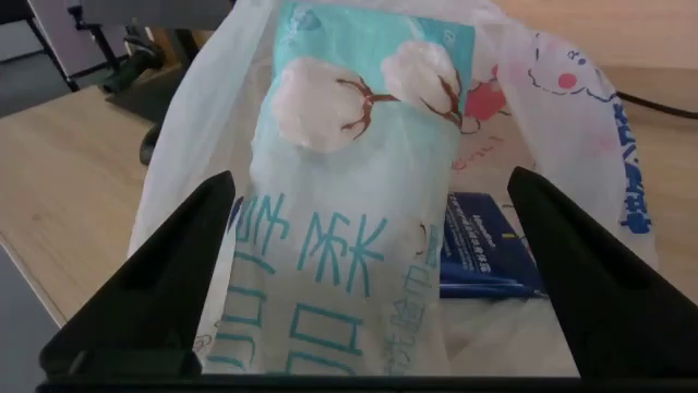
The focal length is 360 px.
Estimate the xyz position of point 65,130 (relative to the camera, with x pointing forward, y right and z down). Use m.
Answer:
(0.520, -0.420, -0.099)

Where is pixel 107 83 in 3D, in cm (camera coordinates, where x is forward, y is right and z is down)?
(62.8, -43.3, -20.3)

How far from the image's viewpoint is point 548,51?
0.820 ft

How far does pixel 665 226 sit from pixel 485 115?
0.149 meters

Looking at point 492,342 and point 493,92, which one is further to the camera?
point 493,92

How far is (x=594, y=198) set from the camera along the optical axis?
0.226 m

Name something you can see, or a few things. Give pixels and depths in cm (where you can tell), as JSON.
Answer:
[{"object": "small dark blue packet", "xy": [486, 246], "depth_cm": 20.2}, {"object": "large teal-and-white soft pack", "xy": [349, 218]}]

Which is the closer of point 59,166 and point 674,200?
point 674,200

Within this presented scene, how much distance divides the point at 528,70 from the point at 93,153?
0.487 metres

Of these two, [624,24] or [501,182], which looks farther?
[624,24]

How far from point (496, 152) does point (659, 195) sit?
108 millimetres

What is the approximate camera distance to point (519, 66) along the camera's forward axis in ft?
0.837

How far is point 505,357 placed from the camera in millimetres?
157

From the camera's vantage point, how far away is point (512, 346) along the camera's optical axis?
16.0 cm

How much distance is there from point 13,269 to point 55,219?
2.38 inches

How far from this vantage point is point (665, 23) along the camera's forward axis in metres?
0.346

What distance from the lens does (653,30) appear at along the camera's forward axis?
1.161 feet

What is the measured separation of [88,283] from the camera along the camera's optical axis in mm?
263
